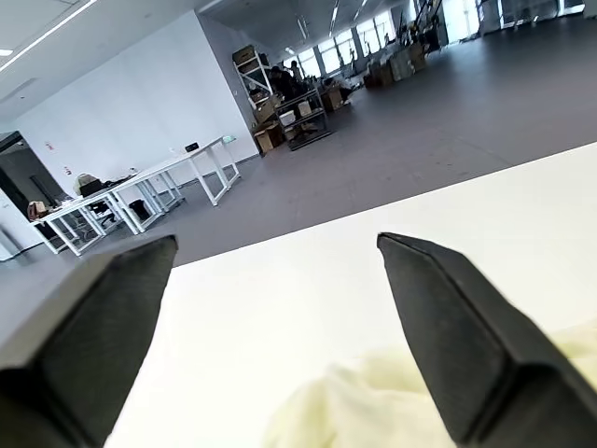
Find the distance between the spot at pixel (112, 365) and the camera. (Unit: millimetres) Tell me briefly. 62 mm, roughly.
closer to camera: the spot at pixel (151, 268) or the spot at pixel (553, 264)? Tell me briefly. The spot at pixel (151, 268).
Let me know the depth of the spot at pixel (562, 230). (Unit: millimetres) Tell me briefly. Maybe 266 mm.
Give me the depth of the spot at pixel (251, 381). (Unit: millimetres) Tell me briefly. 259 mm, roughly.
